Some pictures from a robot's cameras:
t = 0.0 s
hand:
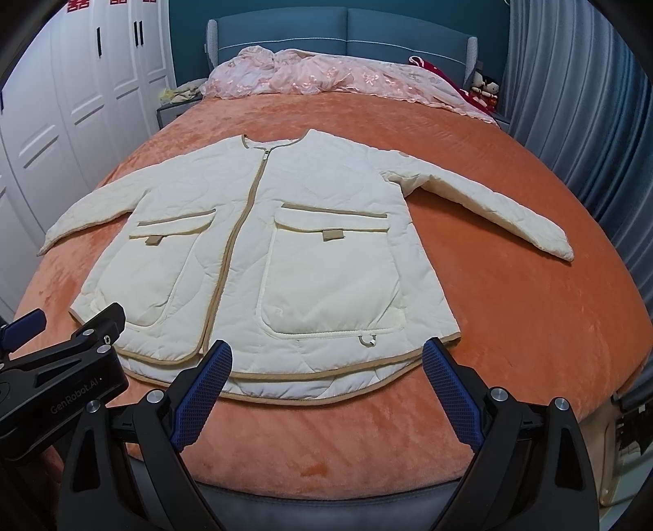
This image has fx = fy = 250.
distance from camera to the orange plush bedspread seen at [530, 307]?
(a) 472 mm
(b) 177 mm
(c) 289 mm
c
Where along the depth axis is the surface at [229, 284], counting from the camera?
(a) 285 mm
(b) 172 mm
a
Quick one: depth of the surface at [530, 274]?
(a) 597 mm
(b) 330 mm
b
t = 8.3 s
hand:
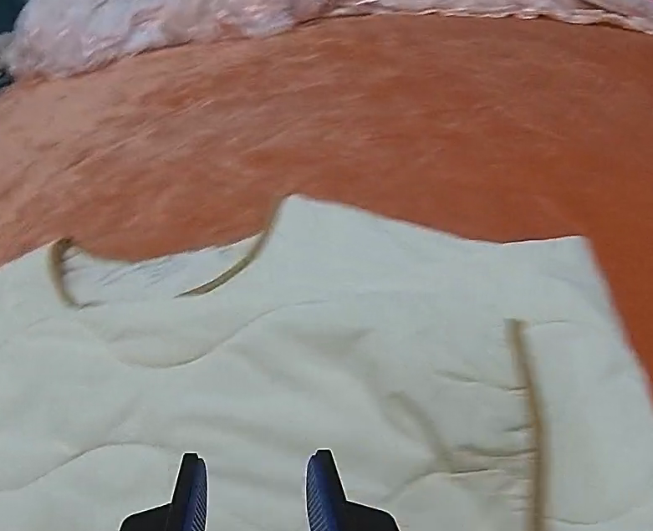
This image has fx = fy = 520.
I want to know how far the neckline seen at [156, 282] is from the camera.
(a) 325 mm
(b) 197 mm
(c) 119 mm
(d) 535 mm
a
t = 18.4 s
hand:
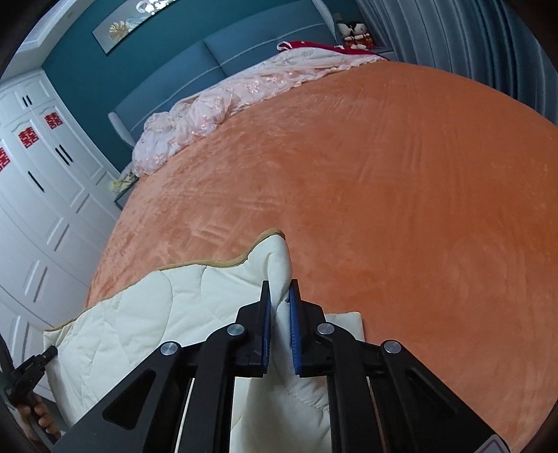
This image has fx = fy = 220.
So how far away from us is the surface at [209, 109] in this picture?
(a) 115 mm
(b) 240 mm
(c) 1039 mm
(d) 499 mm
c
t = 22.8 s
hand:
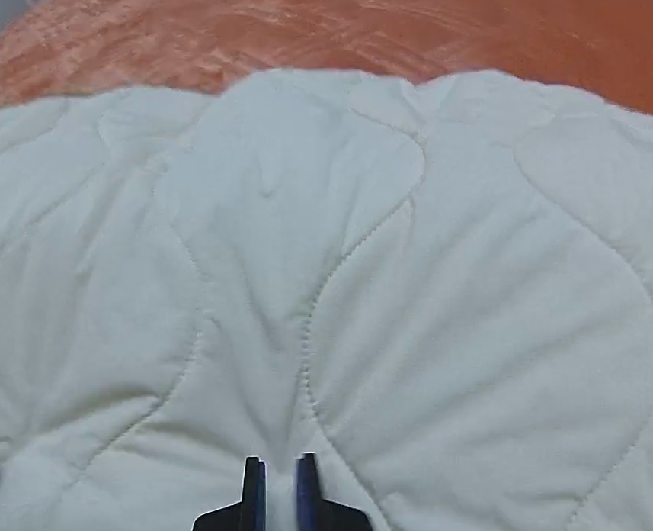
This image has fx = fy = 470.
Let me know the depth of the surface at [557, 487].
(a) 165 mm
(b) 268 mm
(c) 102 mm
c
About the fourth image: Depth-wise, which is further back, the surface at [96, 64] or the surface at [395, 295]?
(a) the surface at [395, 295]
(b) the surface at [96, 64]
b
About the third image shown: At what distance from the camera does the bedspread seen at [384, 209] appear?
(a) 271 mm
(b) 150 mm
a
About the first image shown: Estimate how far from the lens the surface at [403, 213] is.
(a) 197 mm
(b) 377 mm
b
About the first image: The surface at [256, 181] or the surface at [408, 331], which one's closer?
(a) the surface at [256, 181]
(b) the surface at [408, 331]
b
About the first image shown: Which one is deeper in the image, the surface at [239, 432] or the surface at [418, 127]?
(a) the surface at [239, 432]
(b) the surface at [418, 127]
b
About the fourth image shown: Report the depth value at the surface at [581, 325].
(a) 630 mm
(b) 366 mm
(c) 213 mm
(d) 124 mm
d
